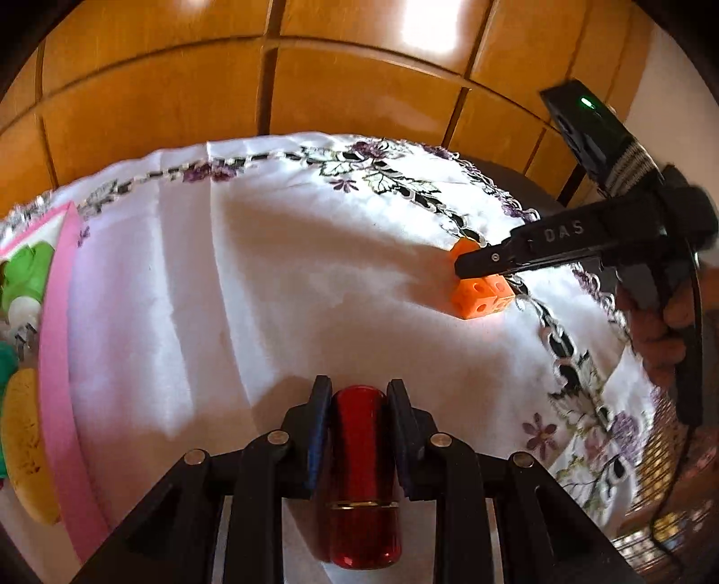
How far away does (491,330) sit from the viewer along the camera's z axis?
16.9 centimetres

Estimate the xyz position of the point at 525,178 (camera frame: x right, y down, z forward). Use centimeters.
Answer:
(39.6, -32.0, 50.9)

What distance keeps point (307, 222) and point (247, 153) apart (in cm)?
16.5

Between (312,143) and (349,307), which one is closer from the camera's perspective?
(349,307)

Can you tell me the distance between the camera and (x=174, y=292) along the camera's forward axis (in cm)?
13.5

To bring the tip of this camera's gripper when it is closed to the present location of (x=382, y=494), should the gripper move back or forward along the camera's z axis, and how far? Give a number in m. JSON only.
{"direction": "back", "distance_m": 0.051}

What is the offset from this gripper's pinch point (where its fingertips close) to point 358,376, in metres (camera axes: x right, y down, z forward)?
(0.001, -0.004, 0.001)

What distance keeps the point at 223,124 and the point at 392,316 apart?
1.305 ft

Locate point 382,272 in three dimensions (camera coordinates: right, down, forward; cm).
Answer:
(1.6, -2.7, 18.2)

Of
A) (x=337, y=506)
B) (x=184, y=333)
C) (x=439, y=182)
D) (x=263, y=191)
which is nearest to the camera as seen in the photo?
(x=337, y=506)

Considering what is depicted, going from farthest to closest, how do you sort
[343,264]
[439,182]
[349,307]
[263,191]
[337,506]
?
[439,182], [263,191], [343,264], [349,307], [337,506]

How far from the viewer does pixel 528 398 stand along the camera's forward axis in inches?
5.48

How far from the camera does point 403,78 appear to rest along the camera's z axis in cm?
35.3

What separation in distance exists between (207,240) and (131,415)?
12.5 centimetres

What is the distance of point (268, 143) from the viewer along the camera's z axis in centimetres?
29.8

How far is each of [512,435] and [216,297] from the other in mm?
180

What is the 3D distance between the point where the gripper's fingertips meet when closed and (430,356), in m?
0.045

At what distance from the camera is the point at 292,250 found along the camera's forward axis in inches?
7.01

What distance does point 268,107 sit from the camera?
0.324 metres

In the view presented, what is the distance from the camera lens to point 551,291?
0.221 meters

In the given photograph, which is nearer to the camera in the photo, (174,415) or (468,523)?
(468,523)

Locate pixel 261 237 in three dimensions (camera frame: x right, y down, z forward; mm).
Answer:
(-67, -53, 180)

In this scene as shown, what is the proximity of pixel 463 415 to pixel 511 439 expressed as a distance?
3.3 centimetres

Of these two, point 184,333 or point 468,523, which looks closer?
point 468,523

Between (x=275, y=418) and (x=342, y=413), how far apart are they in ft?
0.100

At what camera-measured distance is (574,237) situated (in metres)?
0.088

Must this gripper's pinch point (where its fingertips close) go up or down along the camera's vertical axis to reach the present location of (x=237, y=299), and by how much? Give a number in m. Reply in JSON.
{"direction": "up", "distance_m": 0.043}
